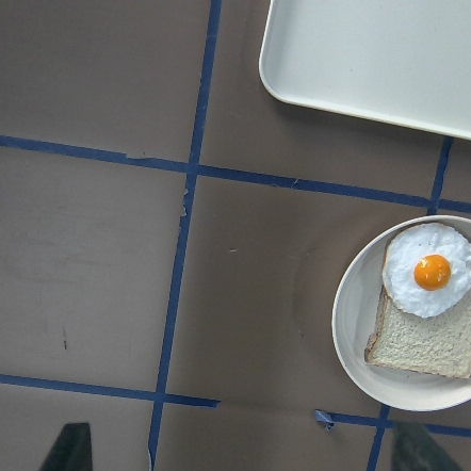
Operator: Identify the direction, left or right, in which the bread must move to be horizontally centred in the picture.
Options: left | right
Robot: left
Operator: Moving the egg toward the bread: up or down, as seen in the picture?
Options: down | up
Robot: down
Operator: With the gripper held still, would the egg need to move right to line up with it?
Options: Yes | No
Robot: No
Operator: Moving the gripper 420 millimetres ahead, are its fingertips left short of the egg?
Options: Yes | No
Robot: No
